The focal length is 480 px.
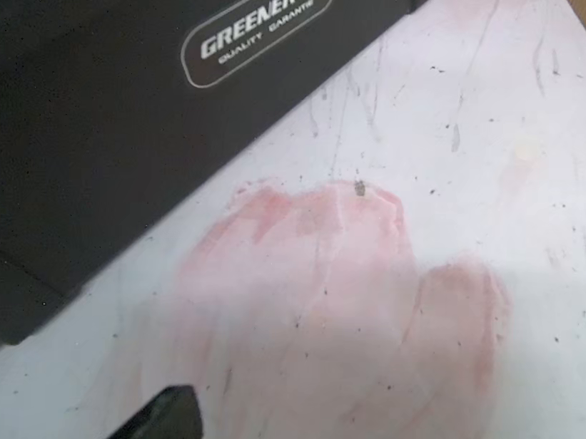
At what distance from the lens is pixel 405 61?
0.680 ft

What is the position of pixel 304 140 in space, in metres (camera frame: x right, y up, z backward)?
(0.005, 0.030, -0.196)

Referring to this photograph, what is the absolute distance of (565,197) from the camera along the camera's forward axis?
0.539 ft

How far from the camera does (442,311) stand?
0.514ft

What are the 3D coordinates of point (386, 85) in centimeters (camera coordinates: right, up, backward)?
(4.0, 5.5, -20.3)

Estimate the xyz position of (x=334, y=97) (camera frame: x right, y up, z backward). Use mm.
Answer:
(18, 49, -204)

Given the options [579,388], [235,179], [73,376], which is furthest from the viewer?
[235,179]

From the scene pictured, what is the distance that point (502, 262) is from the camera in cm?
15.9

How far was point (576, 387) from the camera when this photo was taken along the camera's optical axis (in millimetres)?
139

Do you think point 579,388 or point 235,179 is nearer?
point 579,388

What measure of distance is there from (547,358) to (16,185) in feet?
0.492

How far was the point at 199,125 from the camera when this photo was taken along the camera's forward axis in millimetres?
165

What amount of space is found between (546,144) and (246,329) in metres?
0.129

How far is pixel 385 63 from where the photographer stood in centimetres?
20.8

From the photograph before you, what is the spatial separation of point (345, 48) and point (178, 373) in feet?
0.405

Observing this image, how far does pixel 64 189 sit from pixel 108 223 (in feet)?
0.080

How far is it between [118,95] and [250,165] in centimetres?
6.8

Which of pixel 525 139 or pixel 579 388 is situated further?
pixel 525 139

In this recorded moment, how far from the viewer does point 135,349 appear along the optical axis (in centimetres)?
17.1

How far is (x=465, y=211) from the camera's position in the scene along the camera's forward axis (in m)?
0.170

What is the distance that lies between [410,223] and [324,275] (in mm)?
35

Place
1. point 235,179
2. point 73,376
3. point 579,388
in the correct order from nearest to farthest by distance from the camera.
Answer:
point 579,388 → point 73,376 → point 235,179
